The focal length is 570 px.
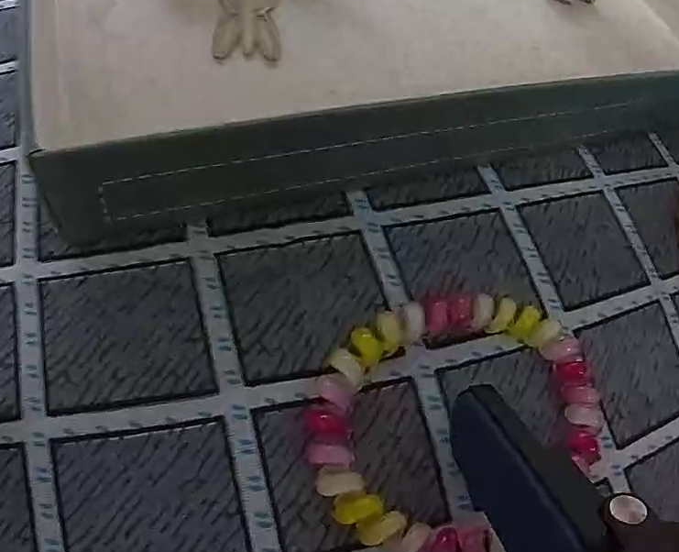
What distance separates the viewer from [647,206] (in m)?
0.17

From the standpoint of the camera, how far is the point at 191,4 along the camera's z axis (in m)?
0.17

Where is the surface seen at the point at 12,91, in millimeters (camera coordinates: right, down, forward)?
(-98, -56, 145)

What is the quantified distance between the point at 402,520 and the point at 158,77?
0.13m

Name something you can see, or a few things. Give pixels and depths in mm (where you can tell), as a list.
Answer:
- cream clip (247, 24): 170 mm
- pink-and-yellow bead bracelet (444, 423)
- grey-green tray (298, 171): 129 mm

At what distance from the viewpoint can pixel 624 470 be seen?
0.13m

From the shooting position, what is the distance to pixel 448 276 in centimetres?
14.2

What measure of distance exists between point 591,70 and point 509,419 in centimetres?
15.6

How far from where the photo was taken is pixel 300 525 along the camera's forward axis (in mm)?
108

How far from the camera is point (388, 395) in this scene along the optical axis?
12.4 cm

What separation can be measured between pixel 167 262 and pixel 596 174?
13.7 cm

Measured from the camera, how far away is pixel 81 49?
152mm

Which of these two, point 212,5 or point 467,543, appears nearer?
point 467,543

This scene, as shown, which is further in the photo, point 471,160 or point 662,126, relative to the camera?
point 662,126

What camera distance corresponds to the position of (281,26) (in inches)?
6.78

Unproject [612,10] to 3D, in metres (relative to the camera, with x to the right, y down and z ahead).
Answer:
(0.139, -0.120, 0.229)

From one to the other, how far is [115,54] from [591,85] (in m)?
0.14

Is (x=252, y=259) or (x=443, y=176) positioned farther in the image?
(x=443, y=176)
